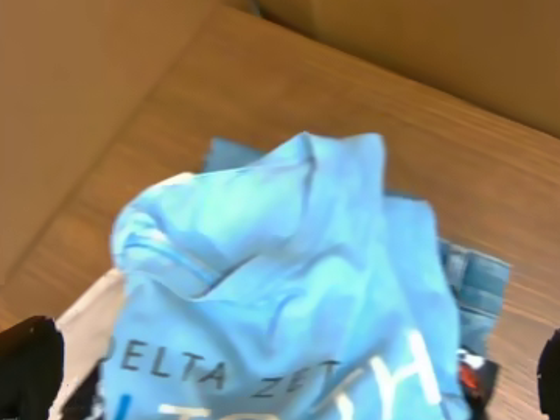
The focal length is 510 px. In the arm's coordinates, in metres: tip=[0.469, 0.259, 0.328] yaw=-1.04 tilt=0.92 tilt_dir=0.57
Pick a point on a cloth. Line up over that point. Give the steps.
Cloth: at (288, 329)
Going straight down, the gripper lands at: (318, 388)
Error right in the image ≈ -0.015 m
Error up in the image ≈ 0.028 m
Image right, in the arm's axes = (cos(yaw), sin(yaw)) = (cos(-1.04), sin(-1.04)) = (0.506, -0.862)
Image up, in the arm's axes = (-sin(yaw), cos(yaw)) = (0.862, 0.506)
Move = error right × image right + error up × image up = -0.015 × (0.506, -0.862) + 0.028 × (0.862, 0.506) = (0.017, 0.027) m
Goal = tip + move = (0.469, 0.259) + (0.017, 0.027) = (0.486, 0.286) m
Distance to move = √(0.017² + 0.027²) = 0.032 m
Lined up already (within 0.02 m)? 0.032 ≥ 0.02, so no
